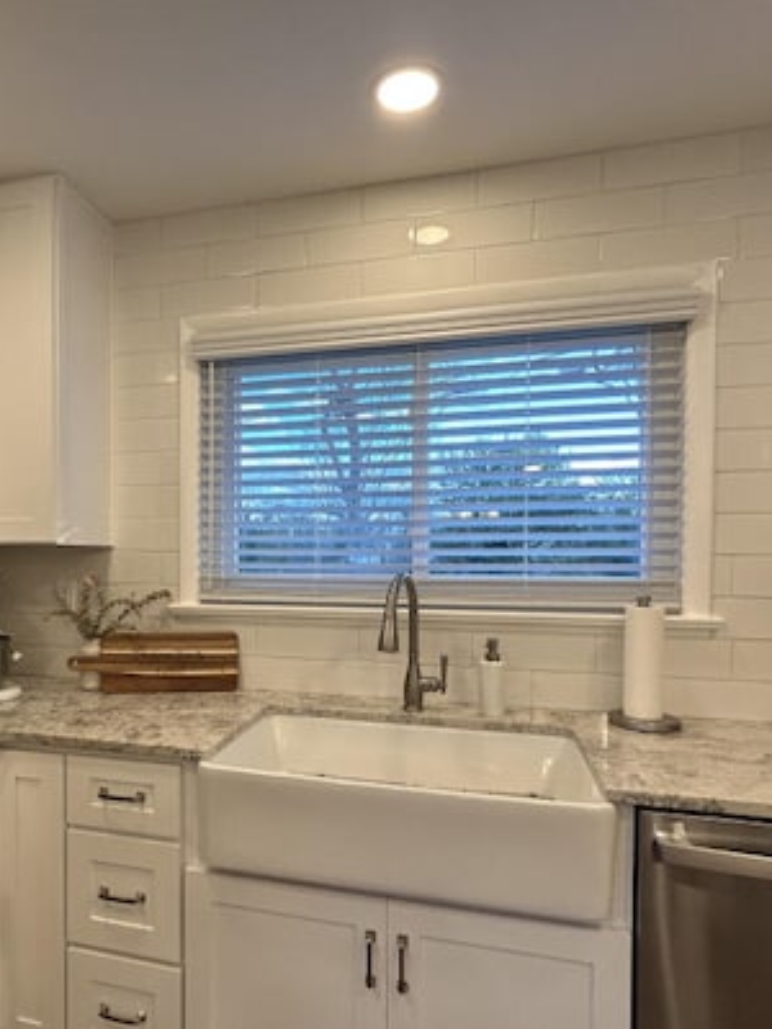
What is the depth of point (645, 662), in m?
1.746
